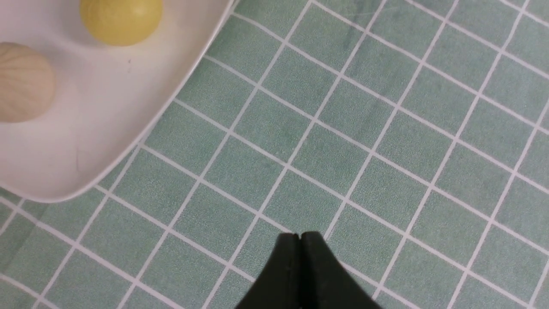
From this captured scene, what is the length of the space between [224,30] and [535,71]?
0.243 m

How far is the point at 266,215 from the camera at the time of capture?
0.909 feet

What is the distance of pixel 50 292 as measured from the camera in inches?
10.32

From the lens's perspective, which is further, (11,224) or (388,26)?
(388,26)

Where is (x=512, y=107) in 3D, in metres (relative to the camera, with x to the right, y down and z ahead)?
(0.176, -0.041, 0.299)

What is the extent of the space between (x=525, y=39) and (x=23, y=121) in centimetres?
37.4

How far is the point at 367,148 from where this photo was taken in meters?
0.289

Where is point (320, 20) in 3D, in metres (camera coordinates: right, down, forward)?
(0.029, -0.110, 0.304)

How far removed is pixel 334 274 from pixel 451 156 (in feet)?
0.765

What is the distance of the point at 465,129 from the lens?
0.966 ft

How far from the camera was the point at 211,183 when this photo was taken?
0.279 meters

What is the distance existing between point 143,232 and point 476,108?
0.261m

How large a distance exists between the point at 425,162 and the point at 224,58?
16.9 cm

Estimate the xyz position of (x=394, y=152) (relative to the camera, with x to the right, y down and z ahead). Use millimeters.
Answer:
(83, -7, 290)

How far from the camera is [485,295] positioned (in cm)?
27.4

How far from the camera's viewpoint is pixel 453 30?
30.8 centimetres

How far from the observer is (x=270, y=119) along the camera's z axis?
29.0 centimetres

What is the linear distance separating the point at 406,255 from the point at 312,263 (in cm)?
20.3

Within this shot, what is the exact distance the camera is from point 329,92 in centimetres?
29.5

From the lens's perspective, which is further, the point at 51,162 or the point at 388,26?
the point at 388,26
